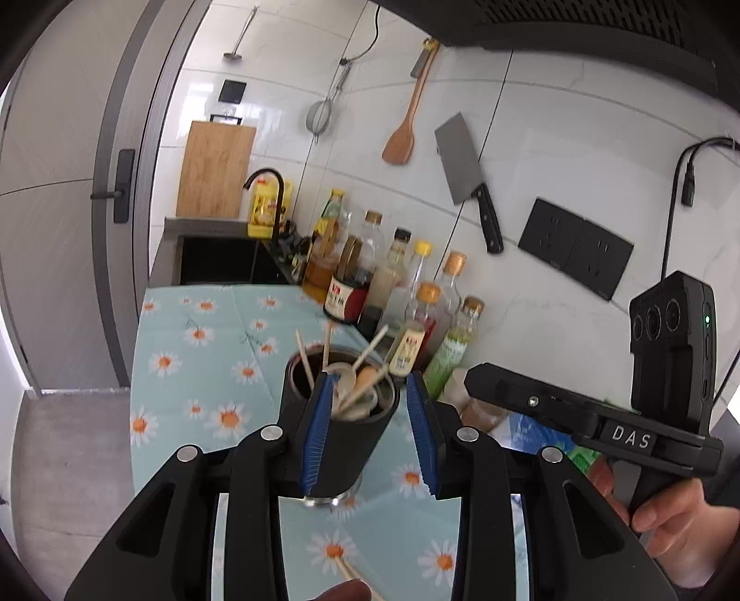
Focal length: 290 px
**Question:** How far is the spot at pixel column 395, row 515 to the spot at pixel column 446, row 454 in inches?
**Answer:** 11.8 inches.

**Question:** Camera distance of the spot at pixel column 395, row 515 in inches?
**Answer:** 11.2 inches.

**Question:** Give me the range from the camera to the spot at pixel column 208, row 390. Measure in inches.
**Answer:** 14.4 inches.

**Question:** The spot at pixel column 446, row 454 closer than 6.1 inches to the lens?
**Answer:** Yep.

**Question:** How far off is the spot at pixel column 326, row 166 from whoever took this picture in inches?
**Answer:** 35.0 inches.

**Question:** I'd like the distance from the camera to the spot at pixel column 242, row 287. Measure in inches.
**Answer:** 25.9 inches.

